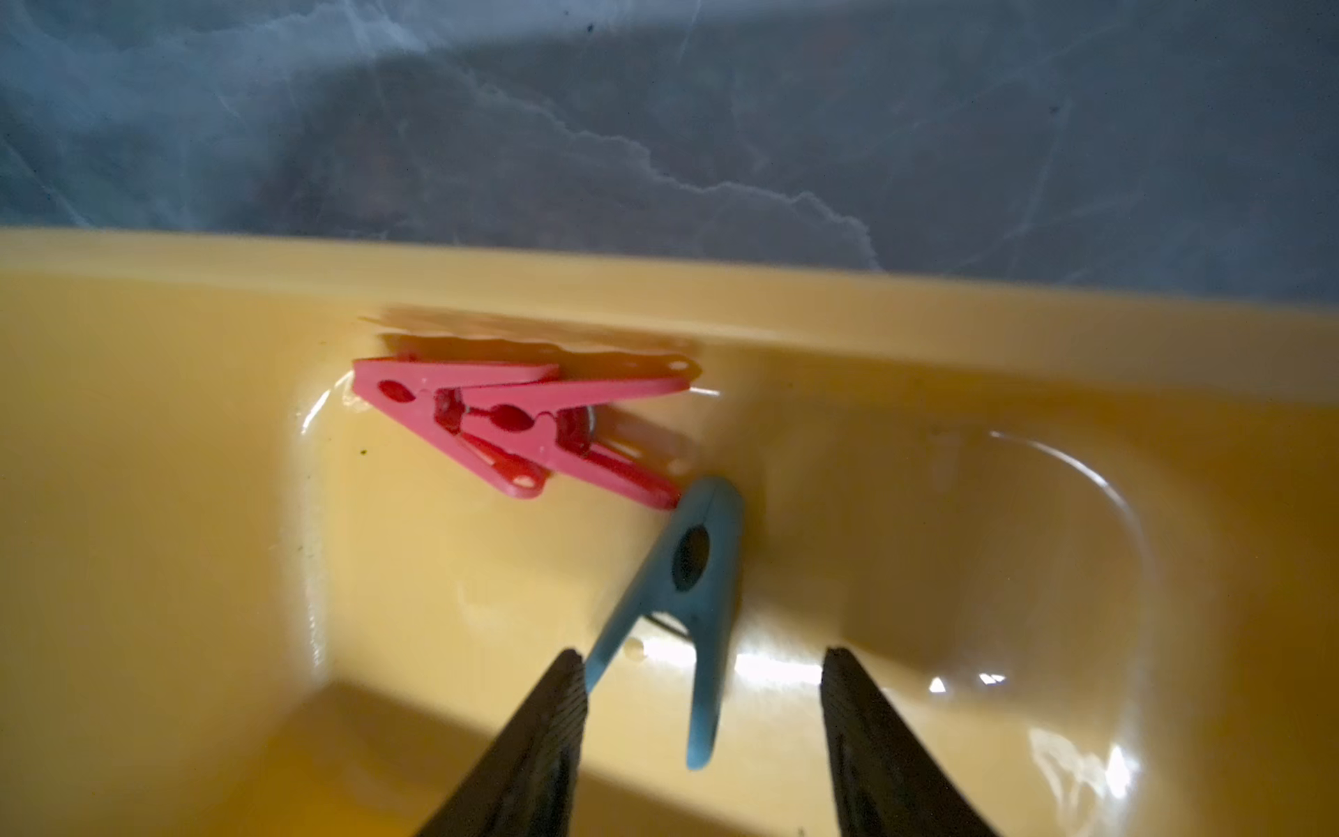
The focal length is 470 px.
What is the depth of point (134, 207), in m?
0.153
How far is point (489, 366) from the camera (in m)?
0.107
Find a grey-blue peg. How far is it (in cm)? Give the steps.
Location: (709, 622)
Edges: (614, 608), (732, 628)
Size in pixels = √((732 − 614)² + (628 − 608)²) = 120 px
True size ≈ 2.5 cm
Distance from the camera = focal length × true size ÷ size in pixels = 470 × 2.5 ÷ 120 = 9.8 cm
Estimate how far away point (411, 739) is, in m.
0.144
